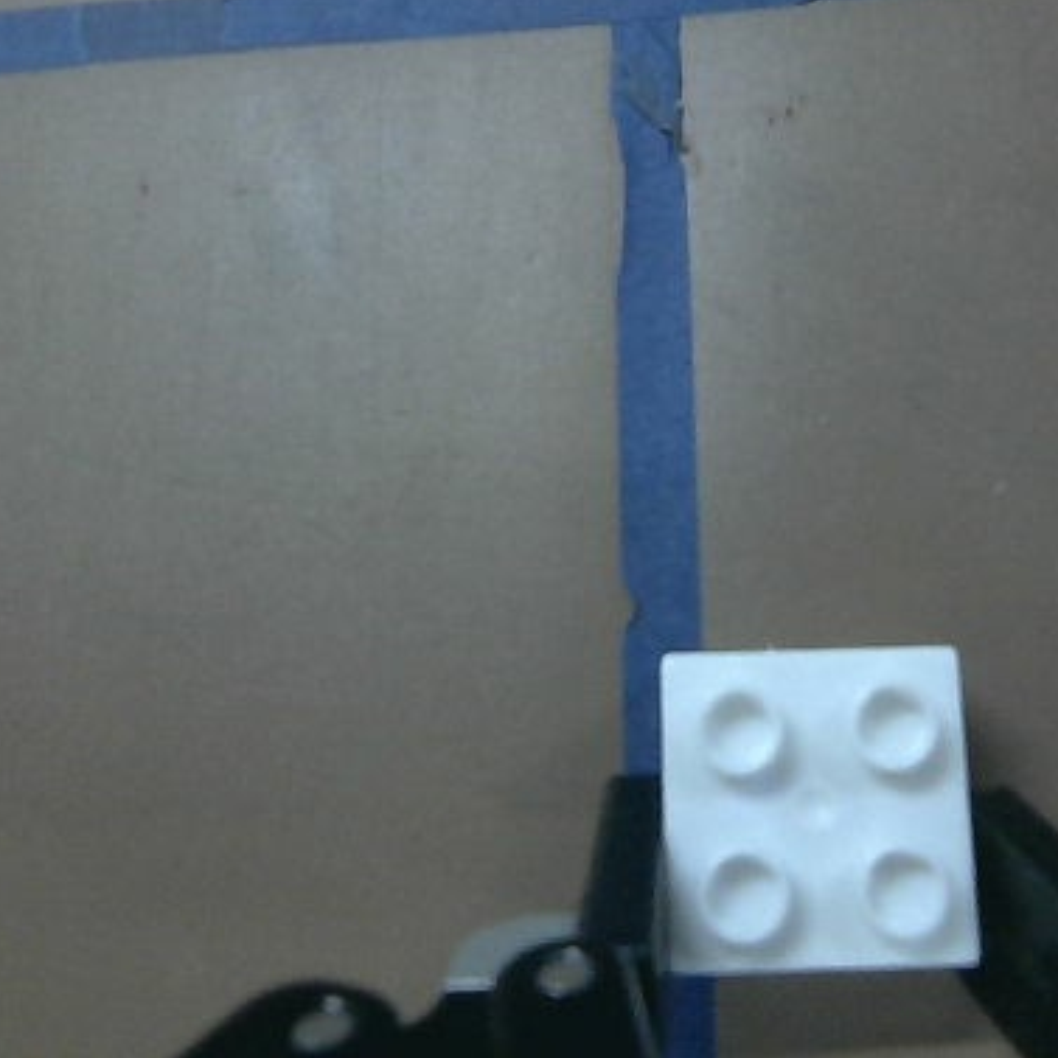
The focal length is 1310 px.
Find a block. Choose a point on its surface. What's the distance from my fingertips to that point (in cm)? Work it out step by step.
Where the fingertips would meet: at (820, 857), depth ≈ 16.0 cm
Block: at (815, 764), depth ≈ 13.8 cm
Ahead = object depth − fingertip depth = 13.8 − 16.0 = -2.2 cm
Right of the fingertips ≈ -0.2 cm
Down from the fingertips ≈ -1.8 cm
Total distance = √(ahead² + right² + down²) = √((-2.2)² + (-0.2)² + (-1.8)²) = 2.8 cm
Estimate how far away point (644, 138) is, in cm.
17.9
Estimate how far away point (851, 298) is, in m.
0.170
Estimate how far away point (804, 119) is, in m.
0.177
